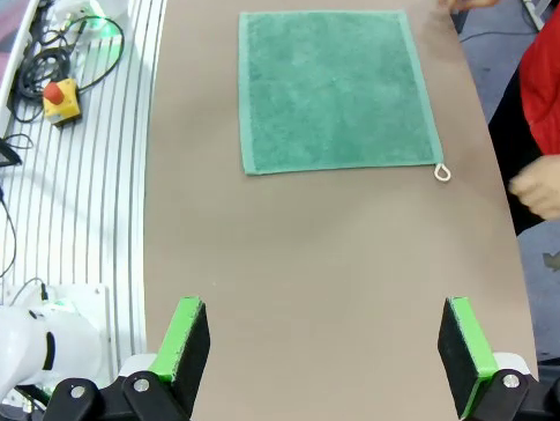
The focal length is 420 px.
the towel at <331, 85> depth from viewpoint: 0.711 m
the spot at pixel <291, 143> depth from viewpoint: 0.673 m
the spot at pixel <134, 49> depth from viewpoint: 0.906 m
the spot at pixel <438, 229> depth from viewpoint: 0.633 m
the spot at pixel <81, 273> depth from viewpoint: 0.739 m
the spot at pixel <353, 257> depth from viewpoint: 0.617 m
